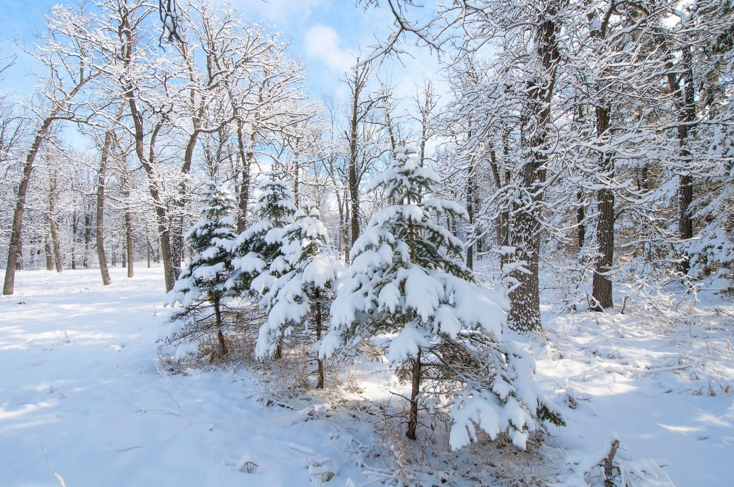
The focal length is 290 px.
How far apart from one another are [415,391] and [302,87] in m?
11.0

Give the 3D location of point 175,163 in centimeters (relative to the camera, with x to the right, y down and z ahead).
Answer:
(-928, -391, 1378)

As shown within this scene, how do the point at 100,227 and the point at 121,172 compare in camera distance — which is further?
the point at 100,227

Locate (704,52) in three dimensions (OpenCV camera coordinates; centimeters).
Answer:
(1004, -571, 843)

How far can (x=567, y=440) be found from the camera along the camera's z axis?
3448 mm

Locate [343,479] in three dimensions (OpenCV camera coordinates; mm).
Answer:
(-244, 2448, 2987)

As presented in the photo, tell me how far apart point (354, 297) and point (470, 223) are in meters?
2.56

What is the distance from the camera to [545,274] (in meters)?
15.6

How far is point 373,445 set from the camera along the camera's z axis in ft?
11.2

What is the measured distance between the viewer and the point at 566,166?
218 inches

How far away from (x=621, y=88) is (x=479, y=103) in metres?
3.39

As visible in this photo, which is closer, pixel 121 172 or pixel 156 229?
pixel 121 172

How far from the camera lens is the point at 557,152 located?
5.29m

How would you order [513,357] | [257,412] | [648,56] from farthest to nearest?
1. [648,56]
2. [257,412]
3. [513,357]

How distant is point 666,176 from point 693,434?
7.44 metres

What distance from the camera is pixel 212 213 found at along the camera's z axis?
639 cm

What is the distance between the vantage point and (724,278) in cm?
800

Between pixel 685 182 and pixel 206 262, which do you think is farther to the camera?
pixel 685 182

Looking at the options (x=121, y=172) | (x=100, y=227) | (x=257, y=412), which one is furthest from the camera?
(x=100, y=227)

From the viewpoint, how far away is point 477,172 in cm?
869

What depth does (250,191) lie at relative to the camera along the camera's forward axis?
45.8ft

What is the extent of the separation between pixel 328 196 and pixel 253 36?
12937mm

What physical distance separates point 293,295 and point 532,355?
4733mm
